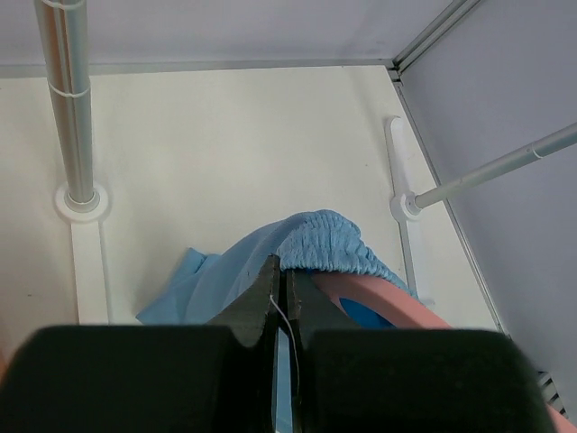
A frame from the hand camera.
nearest pick (the surface at (163, 315), the surface at (319, 142)):
The surface at (163, 315)
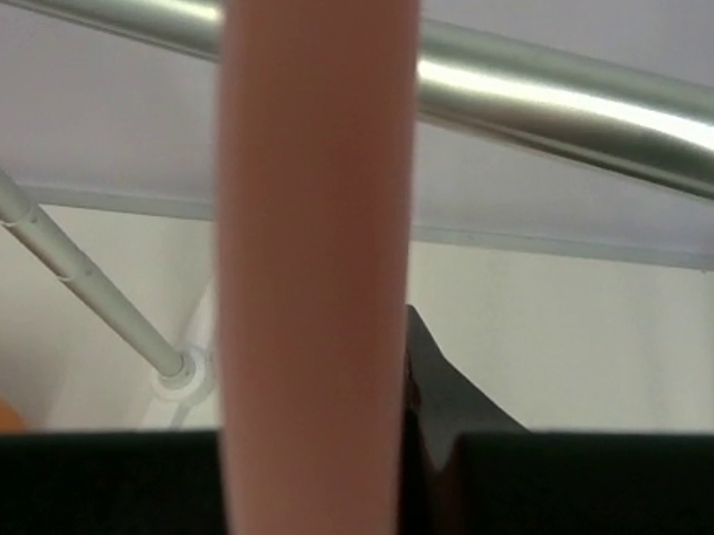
nearest pick (the surface at (698, 332), the surface at (504, 25)):
The surface at (504, 25)
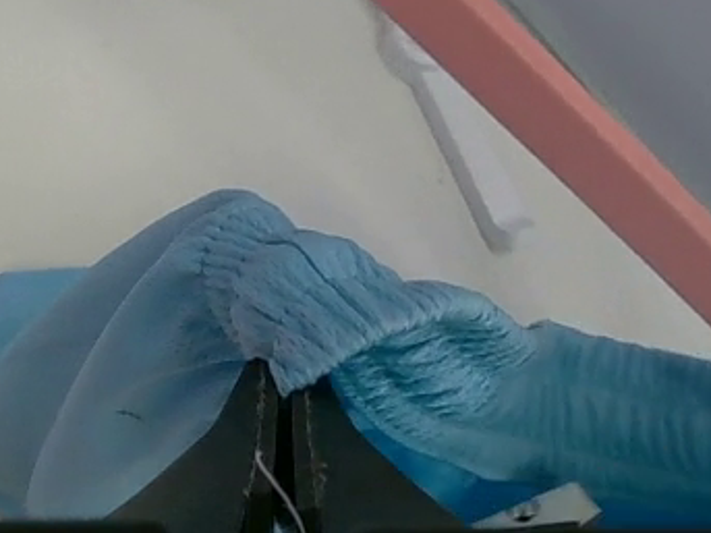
nearest pick (the surface at (48, 75), the surface at (639, 131)):
The surface at (48, 75)
